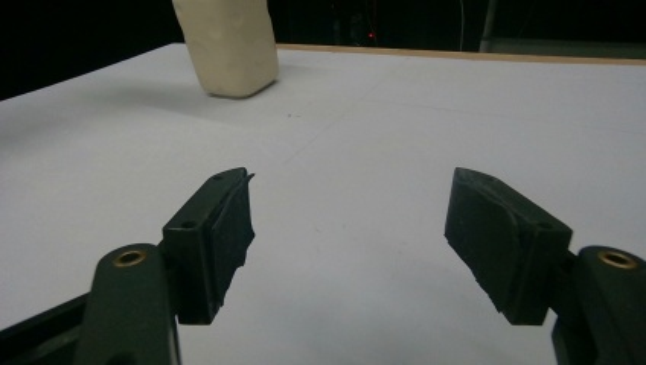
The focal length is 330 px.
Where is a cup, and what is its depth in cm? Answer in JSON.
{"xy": [227, 46], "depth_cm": 34.0}
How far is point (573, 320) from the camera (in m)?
0.065
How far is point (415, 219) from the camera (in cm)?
19.6
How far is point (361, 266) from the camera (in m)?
0.172
